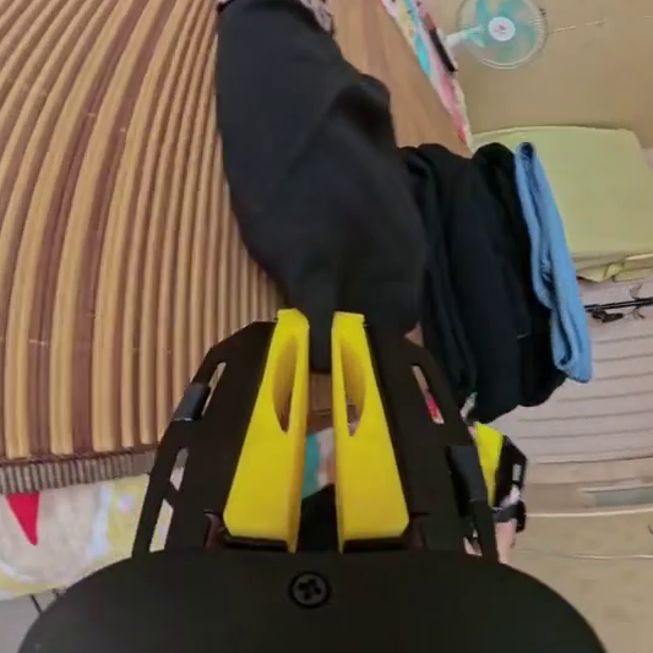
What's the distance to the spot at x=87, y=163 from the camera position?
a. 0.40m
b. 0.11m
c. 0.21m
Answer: b
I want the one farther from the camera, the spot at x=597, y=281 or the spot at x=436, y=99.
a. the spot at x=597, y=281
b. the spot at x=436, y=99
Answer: a
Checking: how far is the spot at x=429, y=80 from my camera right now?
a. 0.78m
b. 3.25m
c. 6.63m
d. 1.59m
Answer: a
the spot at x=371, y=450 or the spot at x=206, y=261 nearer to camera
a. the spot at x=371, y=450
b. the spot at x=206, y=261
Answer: a
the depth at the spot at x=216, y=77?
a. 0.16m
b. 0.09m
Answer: a
